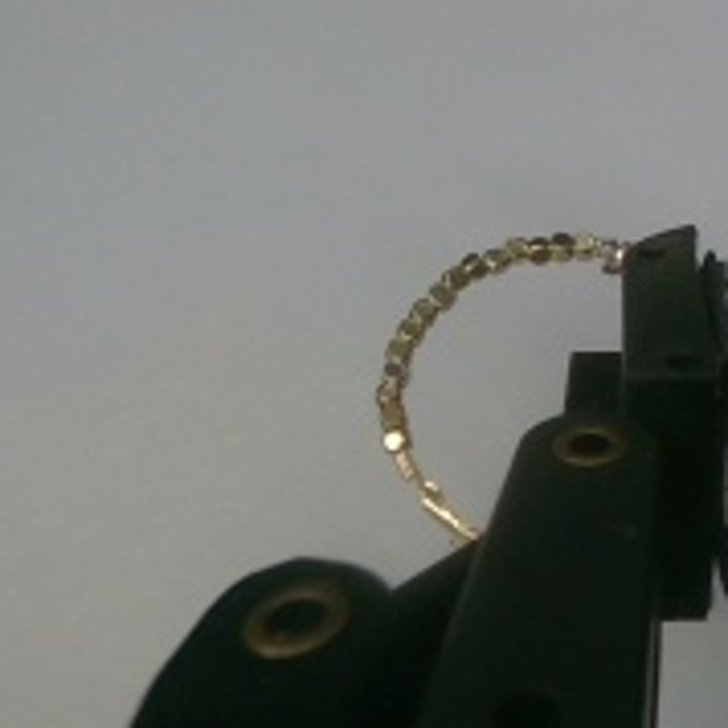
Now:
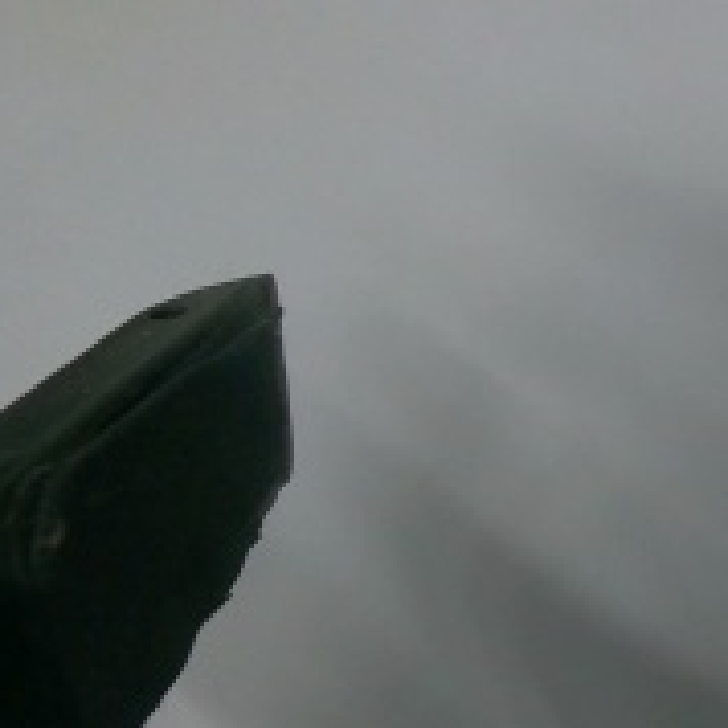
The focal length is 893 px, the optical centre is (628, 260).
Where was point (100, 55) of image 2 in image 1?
out of view
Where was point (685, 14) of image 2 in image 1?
out of view
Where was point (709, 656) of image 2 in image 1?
out of view
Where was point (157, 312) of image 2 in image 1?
on the gripper
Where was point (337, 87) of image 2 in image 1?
out of view
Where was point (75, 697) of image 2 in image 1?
on the gripper
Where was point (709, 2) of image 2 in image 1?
out of view
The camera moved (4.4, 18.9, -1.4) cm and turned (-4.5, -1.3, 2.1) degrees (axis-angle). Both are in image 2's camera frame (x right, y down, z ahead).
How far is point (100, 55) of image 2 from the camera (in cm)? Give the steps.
Same point in image 1: out of view, so can't triangulate
Estimated depth ≈ 17.3 cm
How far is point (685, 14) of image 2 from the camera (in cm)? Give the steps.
Same point in image 1: out of view, so can't triangulate
Estimated depth ≈ 15.9 cm
